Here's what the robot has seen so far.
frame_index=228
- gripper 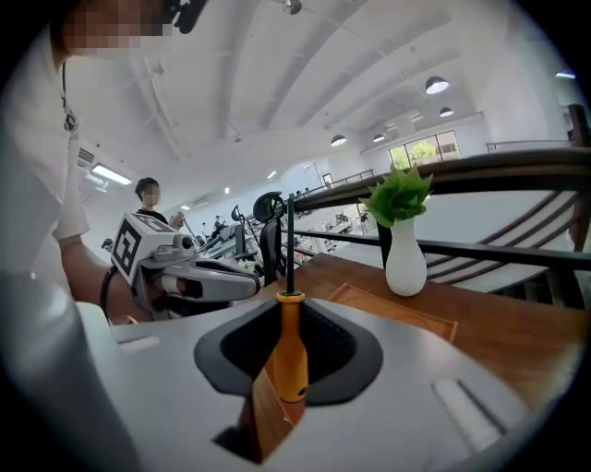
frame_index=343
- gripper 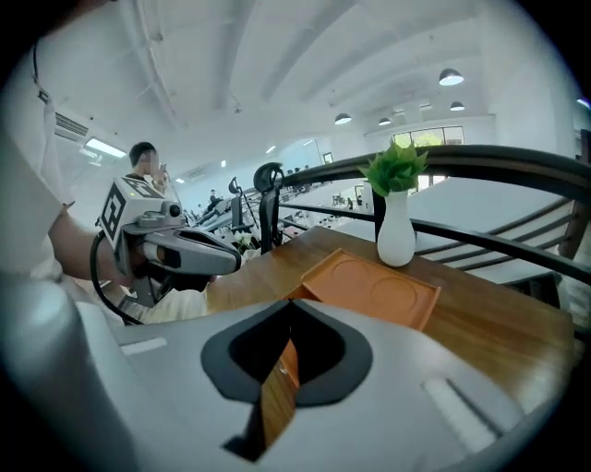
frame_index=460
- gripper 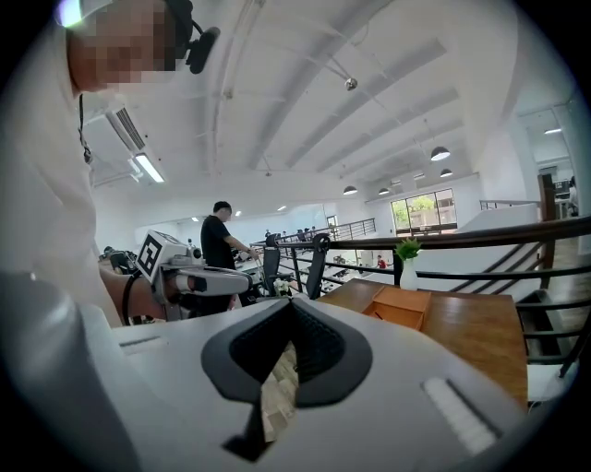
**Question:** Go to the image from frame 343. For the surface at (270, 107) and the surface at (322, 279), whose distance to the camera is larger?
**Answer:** Comparing the surface at (322, 279) and the surface at (270, 107), the more distant object is the surface at (270, 107).

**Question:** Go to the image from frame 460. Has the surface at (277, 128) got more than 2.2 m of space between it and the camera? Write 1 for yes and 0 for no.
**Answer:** 1

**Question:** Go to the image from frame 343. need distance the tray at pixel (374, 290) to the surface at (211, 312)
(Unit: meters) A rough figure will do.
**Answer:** The straight-line distance between the tray at pixel (374, 290) and the surface at (211, 312) is 0.5 m.

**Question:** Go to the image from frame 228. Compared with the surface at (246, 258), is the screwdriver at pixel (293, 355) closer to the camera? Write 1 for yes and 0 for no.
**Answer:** 1

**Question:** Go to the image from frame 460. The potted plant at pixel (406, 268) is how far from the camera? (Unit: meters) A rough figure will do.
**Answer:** From where the picture was taken, the potted plant at pixel (406, 268) is about 0.6 m away.

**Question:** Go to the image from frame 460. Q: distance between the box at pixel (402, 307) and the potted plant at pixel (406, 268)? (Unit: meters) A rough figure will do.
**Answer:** The vector from the box at pixel (402, 307) to the potted plant at pixel (406, 268) has a length of 0.3 m.

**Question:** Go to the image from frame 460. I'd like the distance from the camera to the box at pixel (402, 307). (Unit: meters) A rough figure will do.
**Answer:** The box at pixel (402, 307) sits 0.5 m from the camera.

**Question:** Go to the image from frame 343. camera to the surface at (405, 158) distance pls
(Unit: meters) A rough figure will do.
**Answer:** Measured from the camera, the surface at (405, 158) is 0.2 m away.

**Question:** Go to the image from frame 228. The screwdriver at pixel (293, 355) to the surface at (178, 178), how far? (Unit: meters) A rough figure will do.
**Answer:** Measured in 3D, the distance from the screwdriver at pixel (293, 355) to the surface at (178, 178) is 5.5 m.

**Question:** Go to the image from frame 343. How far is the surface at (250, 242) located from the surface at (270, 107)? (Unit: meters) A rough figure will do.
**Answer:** Measured in 3D, the distance from the surface at (250, 242) to the surface at (270, 107) is 5.0 m.

